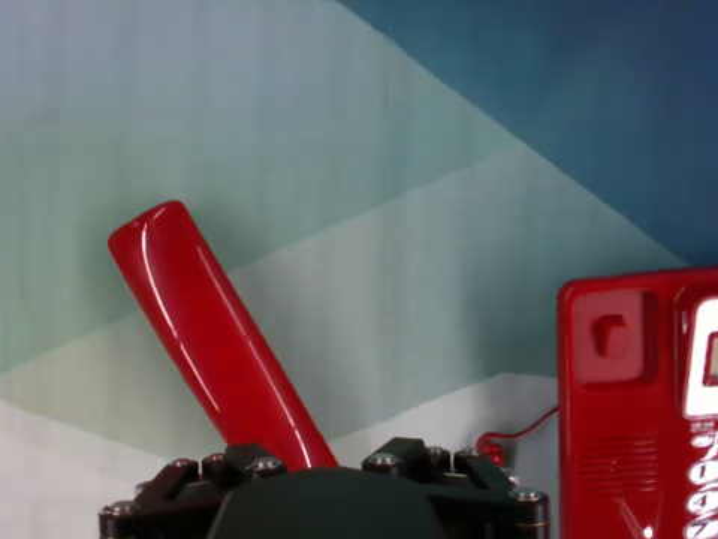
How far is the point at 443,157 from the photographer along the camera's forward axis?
0.404 metres

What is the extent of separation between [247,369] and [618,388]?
0.201 metres

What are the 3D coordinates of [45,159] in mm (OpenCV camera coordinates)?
(-179, -63, 381)

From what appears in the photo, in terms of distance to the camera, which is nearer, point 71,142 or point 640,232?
point 71,142

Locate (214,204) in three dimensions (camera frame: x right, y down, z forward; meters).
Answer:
(-0.084, -0.038, 0.391)

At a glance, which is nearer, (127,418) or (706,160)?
(127,418)

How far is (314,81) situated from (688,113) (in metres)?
0.224

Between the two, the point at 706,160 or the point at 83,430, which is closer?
the point at 83,430

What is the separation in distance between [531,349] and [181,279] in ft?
0.693

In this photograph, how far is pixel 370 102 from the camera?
398 millimetres

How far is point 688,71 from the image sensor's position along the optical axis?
415mm

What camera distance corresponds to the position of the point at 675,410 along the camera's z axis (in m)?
0.372

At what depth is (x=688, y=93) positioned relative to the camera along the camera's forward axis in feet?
1.365

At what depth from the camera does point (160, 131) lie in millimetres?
387

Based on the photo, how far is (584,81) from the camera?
0.410 m

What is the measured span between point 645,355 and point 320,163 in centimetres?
20.8

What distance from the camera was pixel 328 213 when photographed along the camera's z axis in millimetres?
398

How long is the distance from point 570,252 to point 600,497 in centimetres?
14.1

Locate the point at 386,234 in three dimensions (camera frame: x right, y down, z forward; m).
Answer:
(0.016, -0.021, 0.402)

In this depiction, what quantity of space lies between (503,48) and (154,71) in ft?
0.666

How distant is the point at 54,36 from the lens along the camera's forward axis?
37.8 centimetres
